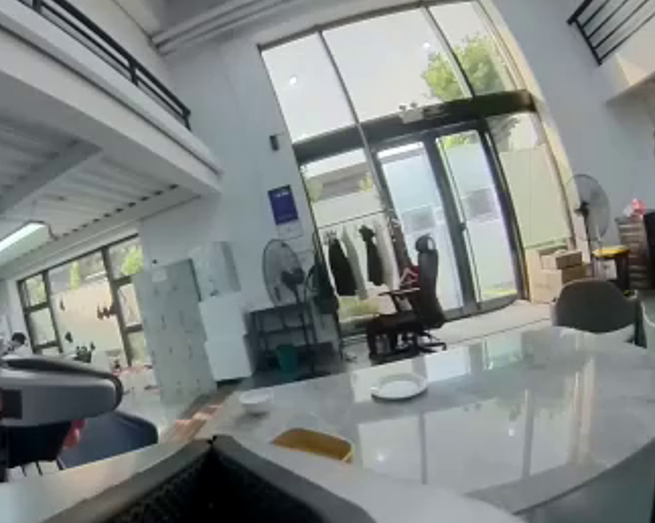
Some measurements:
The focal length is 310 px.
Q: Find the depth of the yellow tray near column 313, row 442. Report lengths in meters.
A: I'd say 0.583 meters.
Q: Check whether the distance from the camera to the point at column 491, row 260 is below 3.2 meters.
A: no
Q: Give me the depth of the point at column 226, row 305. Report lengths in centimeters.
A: It's roughly 336.3 centimeters from the lens.
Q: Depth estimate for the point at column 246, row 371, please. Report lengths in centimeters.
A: 331.0 centimeters, roughly.
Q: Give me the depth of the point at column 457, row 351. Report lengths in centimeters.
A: Approximately 101.2 centimeters.
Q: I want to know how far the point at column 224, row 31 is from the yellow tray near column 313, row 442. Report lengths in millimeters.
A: About 5189 millimeters.
